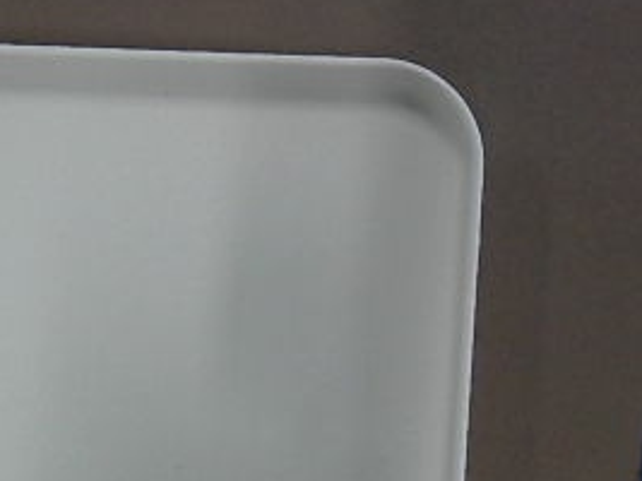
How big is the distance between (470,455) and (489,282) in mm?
56

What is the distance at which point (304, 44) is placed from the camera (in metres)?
0.374

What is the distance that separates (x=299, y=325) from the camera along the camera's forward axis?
1.176 feet

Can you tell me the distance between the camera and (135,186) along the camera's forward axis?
37.1 centimetres

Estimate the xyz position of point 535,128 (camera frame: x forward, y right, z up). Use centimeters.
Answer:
(36.2, 6.9, 3.6)

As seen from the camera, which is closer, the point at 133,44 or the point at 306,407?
the point at 306,407

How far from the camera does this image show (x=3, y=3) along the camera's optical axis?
0.386 meters

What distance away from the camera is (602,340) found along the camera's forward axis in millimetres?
349

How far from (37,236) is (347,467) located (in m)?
0.128

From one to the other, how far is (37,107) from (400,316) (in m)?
0.140

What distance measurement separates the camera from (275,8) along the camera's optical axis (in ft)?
1.236

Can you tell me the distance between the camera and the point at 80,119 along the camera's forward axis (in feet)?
1.234

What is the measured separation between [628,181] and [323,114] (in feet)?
0.330

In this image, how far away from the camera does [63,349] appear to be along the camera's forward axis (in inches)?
14.39

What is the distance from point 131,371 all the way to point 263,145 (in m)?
0.086

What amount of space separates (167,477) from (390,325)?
0.087 meters

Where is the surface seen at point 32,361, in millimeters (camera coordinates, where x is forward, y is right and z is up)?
(366, -95, -40)

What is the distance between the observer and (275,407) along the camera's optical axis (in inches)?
14.00

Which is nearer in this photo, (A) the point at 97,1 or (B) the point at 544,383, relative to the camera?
(B) the point at 544,383

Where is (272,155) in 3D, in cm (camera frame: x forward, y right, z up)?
(36.8, -1.6, 2.8)
